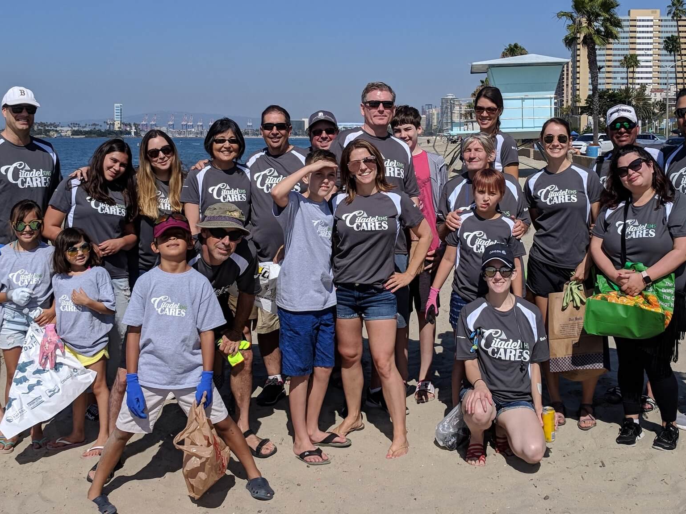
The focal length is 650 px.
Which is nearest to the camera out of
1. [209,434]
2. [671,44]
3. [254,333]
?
[209,434]

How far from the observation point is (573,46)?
37.0m

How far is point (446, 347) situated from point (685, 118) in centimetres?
333

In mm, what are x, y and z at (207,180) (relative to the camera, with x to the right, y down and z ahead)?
(-1041, -585, 4995)

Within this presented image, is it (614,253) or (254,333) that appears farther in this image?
(254,333)

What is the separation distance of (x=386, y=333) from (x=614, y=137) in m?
2.31

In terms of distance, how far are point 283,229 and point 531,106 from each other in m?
20.5

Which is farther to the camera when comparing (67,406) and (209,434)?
(67,406)

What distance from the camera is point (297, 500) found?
13.2 ft

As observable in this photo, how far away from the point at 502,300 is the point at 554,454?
1.16 metres

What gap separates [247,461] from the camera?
4084 millimetres

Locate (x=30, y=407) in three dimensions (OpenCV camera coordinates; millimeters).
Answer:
(-2127, 1025, 4431)

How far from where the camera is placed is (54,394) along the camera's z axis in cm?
445

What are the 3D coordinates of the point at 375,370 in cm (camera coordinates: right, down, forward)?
(28, 100, 568)

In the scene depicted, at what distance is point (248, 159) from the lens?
17.6 ft

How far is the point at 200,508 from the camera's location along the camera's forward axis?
156 inches

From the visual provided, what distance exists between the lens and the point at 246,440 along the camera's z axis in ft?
15.4

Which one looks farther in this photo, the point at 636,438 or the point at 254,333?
the point at 254,333

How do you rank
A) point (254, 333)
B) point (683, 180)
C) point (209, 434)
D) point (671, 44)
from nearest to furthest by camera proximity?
point (209, 434), point (683, 180), point (254, 333), point (671, 44)

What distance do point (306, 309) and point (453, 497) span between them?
4.98ft

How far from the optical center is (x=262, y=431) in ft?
16.6

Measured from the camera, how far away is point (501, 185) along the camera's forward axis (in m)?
4.58

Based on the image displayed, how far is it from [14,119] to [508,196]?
3.71 metres
